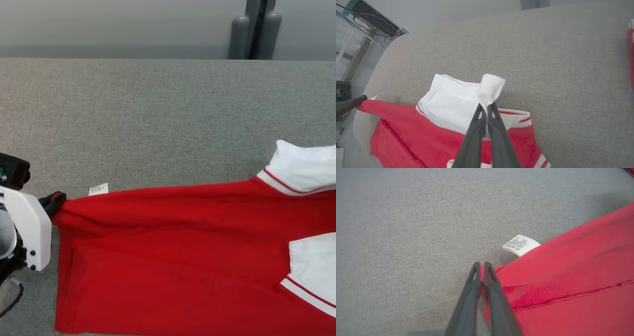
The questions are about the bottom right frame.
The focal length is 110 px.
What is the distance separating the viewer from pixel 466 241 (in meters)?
0.172

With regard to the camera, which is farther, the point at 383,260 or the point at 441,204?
the point at 441,204

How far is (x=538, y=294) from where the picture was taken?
0.147 meters

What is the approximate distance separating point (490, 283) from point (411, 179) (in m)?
0.269

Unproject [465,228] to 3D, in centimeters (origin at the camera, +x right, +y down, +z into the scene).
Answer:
(-3.0, -3.4, 18.1)

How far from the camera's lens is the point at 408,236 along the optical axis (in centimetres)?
17.1

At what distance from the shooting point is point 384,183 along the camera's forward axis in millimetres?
221

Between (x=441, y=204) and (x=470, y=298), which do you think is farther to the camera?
(x=441, y=204)

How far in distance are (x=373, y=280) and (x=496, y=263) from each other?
0.167 meters

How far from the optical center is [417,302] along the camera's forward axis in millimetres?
140

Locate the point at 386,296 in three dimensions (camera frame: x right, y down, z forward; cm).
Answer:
(-12.4, 5.9, 14.1)

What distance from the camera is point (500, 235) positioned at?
0.179m

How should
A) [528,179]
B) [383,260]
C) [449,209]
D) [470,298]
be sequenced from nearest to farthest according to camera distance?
[470,298] → [383,260] → [449,209] → [528,179]

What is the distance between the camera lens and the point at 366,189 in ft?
0.696

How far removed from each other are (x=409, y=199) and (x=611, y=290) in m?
0.356

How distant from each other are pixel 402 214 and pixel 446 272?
12.7 cm

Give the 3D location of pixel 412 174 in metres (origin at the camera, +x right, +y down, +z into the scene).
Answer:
(-0.152, -0.160, 0.236)

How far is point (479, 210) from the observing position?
19.6cm

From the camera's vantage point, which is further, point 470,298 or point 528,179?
point 528,179

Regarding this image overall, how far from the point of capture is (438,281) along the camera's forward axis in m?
0.150

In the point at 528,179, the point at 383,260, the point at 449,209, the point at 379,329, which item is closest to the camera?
the point at 379,329

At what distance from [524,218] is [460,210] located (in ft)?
0.358

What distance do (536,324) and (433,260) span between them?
0.510ft
